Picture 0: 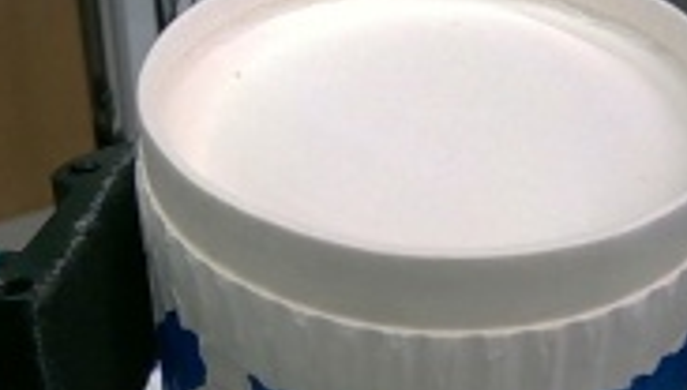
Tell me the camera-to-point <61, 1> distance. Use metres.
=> About 2.086 m.
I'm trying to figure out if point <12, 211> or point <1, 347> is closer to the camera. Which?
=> Should be point <1, 347>.
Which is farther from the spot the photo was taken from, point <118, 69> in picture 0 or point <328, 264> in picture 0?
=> Point <118, 69> in picture 0 is more distant.
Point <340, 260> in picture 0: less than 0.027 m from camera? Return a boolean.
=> False
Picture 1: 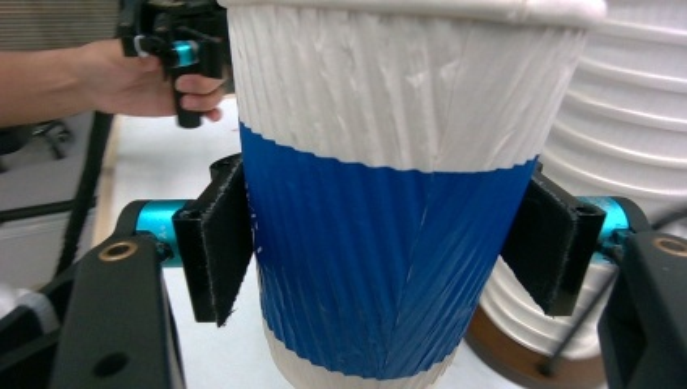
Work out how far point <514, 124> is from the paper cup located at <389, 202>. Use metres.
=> They're about 0.025 m apart.
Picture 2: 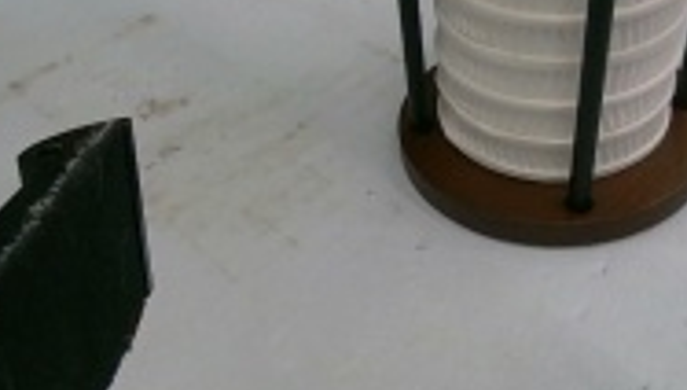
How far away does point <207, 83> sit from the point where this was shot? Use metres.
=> Depth: 0.338 m.
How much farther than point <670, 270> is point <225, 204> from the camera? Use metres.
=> 0.048 m farther.
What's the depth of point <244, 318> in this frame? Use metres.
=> Estimated at 0.240 m.
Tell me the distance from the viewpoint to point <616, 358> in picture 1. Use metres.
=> 0.066 m or so.
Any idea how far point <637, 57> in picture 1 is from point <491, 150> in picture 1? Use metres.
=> The distance is about 0.114 m.
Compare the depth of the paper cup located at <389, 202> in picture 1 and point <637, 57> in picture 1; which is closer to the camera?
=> The paper cup located at <389, 202> in picture 1 is the nearer one.
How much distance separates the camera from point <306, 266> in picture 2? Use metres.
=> 0.253 m, roughly.
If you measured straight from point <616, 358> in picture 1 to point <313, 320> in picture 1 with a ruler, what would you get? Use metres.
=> About 0.059 m.
